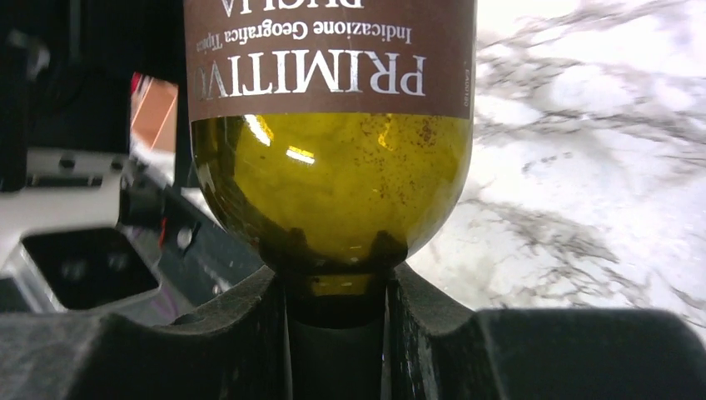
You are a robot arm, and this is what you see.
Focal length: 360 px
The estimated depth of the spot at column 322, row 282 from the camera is 101 mm.
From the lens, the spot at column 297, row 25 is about 78 mm away.
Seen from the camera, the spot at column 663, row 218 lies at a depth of 294 mm.
